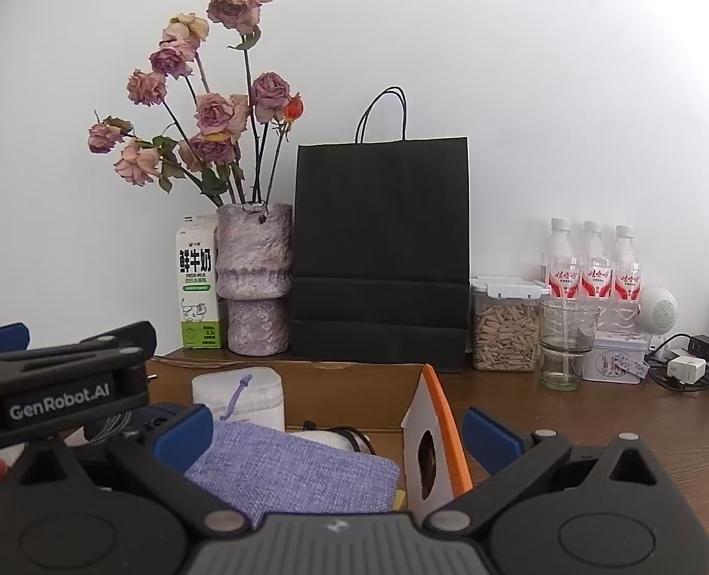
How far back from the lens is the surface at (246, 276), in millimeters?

Approx. 574mm

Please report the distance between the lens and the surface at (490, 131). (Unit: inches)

Approx. 22.9in

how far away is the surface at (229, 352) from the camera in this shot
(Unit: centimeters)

Approx. 62.4cm

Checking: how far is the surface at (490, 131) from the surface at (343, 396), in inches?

Approx. 19.5in

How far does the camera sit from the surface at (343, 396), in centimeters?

Approx. 35.2cm

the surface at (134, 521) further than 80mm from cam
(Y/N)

N

